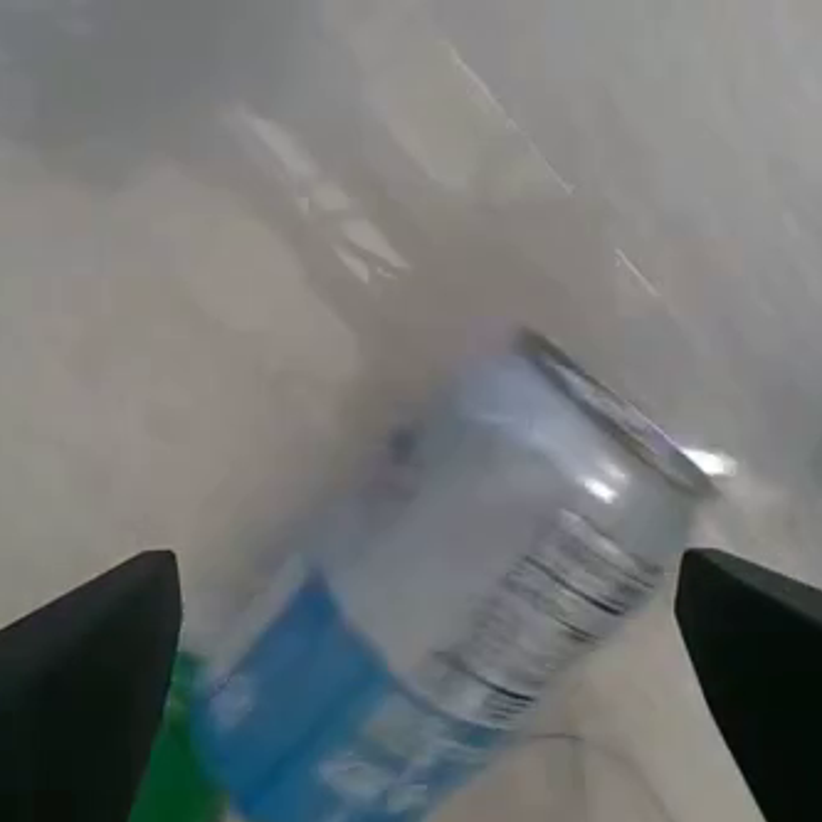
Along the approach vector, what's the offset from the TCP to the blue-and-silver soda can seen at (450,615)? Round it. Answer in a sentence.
The approach depth from the fingertips to the blue-and-silver soda can seen at (450,615) is about 0.02 m.
